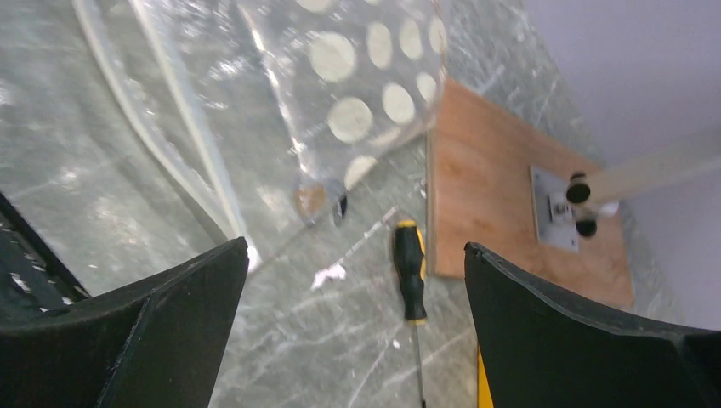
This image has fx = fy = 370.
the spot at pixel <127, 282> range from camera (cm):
20.5
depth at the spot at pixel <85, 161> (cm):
20.6
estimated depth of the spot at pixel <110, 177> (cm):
21.2
